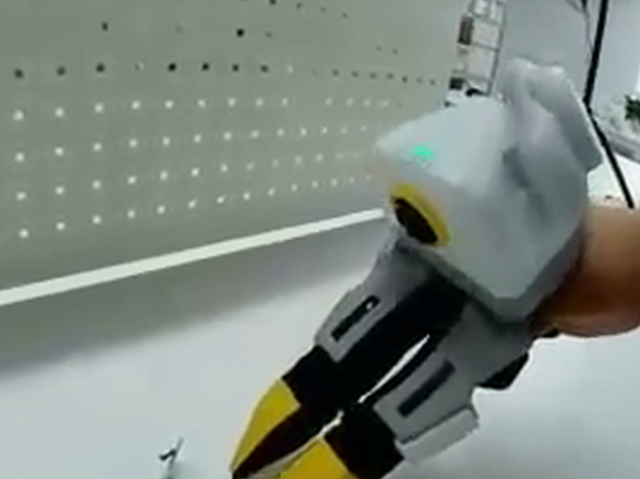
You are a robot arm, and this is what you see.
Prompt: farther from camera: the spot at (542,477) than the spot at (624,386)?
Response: No.

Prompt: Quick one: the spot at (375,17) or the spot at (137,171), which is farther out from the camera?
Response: The spot at (375,17).

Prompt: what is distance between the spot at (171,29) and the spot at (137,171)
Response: 3.9 inches.

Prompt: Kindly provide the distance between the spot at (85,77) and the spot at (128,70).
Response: 1.1 inches.

